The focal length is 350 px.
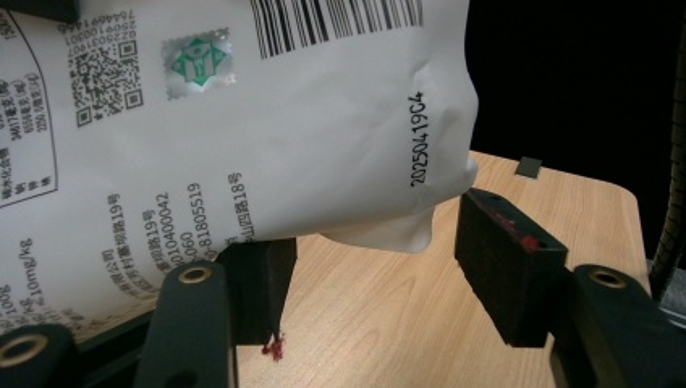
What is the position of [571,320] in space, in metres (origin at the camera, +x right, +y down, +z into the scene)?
(0.042, 0.023, 0.064)

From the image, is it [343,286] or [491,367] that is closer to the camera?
[491,367]

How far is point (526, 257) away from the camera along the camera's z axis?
6.9 centimetres

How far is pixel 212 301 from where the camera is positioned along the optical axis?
0.184 feet

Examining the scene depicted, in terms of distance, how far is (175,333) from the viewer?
50mm

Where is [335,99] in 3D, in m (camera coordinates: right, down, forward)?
(-0.002, -0.021, 0.077)

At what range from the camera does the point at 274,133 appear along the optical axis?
0.079 m

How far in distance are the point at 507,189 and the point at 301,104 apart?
30.3 cm

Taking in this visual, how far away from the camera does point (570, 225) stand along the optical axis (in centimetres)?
28.4

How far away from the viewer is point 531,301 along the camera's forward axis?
7.1cm

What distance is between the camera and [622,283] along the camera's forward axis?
0.063 metres

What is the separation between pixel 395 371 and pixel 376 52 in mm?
158

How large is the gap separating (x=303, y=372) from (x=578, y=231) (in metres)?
0.238

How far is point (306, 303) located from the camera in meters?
0.214

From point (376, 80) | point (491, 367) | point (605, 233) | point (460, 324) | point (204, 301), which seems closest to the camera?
point (204, 301)

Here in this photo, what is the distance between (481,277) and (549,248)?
0.022m

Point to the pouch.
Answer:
[243,122]

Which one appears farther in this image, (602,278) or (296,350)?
(296,350)
